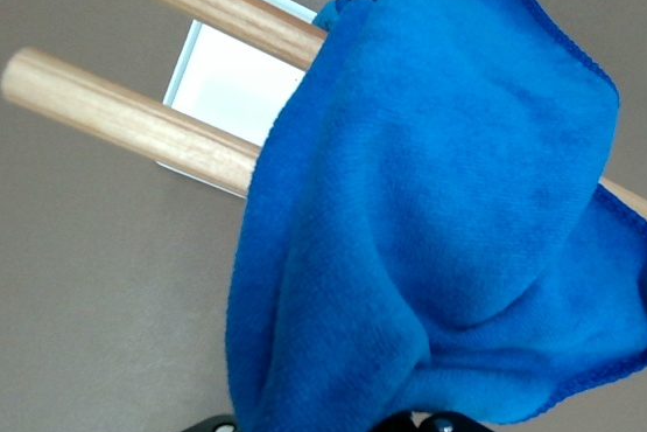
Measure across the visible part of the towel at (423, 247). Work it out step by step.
Actual size ≈ 15.9 cm
Endpoints: (329, 3), (491, 423)
Apparent size = √((491 - 329)² + (423 - 3)²) = 450 px
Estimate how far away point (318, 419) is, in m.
0.10
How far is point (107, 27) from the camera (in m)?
0.23
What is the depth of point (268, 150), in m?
0.12
